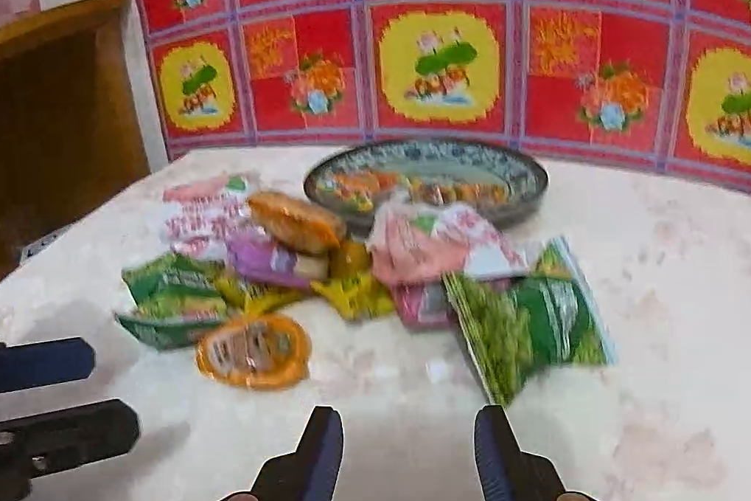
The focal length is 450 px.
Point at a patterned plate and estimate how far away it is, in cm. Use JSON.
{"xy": [342, 190], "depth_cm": 28.4}
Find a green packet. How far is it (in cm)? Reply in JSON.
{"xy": [542, 323], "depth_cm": 16.1}
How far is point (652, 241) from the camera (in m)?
0.261
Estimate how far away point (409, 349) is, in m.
0.196
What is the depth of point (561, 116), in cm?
37.8
